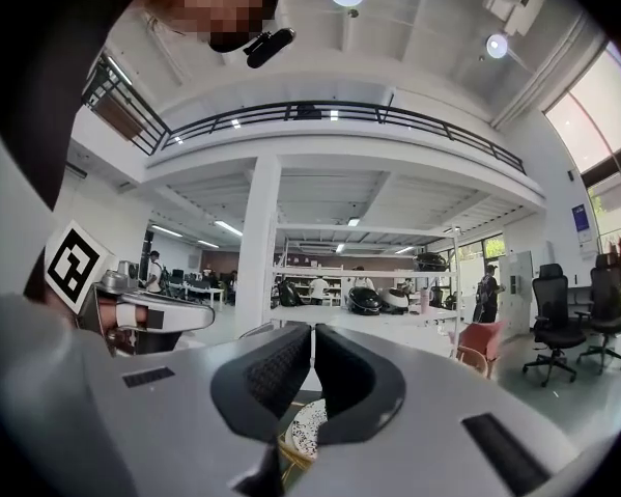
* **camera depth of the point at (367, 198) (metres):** 2.76
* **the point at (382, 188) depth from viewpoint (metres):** 2.13
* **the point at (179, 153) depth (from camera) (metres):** 1.66
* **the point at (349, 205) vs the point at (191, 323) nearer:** point at (191, 323)
